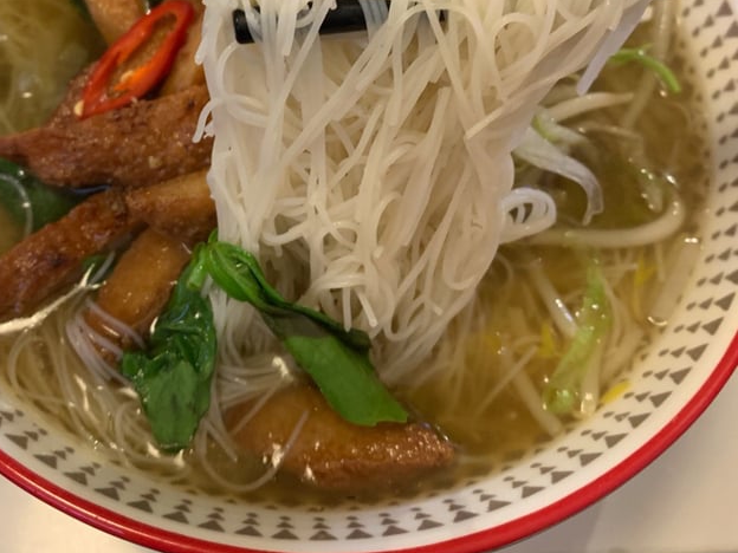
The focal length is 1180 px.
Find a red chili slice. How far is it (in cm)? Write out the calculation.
Location: (129, 45)
Endpoints: (83, 116), (189, 2)
Apparent span = sqrt((189 - 83)**2 + (116 - 2)**2) = 156 px
Real span ~ 3.7 cm
Distance = focal length * real span / apparent span = 1180 * 3.7 / 156 = 28.0 cm
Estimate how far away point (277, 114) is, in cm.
22.0
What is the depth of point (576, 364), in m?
0.255
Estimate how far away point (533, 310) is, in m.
0.267
